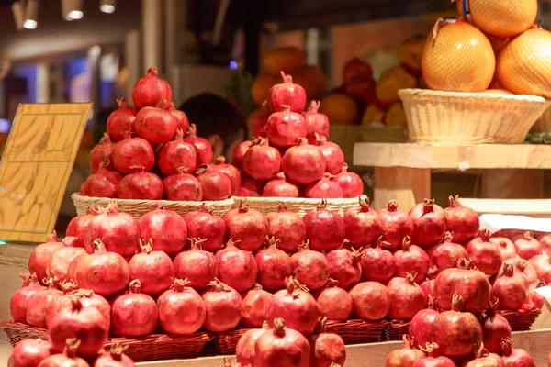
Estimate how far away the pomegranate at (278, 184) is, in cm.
302.0
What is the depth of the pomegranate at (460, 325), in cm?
208.4
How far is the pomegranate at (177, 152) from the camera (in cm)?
279.5
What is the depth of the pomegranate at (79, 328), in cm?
178.1
